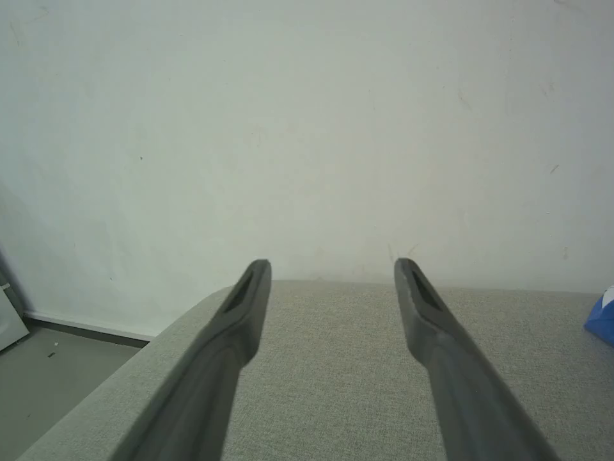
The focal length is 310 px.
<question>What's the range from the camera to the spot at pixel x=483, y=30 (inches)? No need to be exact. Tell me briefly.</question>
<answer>Looking through the camera, the spot at pixel x=483, y=30 is about 13 in away.</answer>
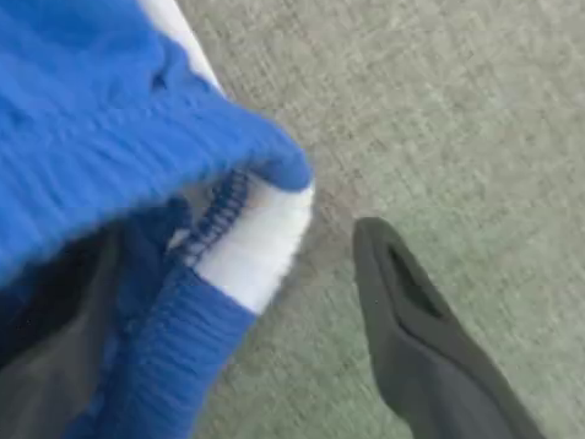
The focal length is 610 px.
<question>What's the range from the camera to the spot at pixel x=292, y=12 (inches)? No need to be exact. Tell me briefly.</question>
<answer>Looking through the camera, the spot at pixel x=292, y=12 is about 5 in away.</answer>
